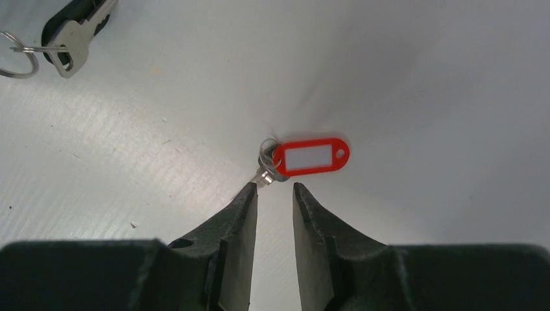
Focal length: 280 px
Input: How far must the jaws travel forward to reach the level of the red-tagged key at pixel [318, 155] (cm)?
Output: 3.1
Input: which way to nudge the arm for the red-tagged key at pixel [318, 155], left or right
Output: right
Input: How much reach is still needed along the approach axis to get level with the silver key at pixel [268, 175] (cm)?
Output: 2.2
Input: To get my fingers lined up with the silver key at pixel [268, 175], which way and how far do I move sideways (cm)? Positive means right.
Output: -0.4
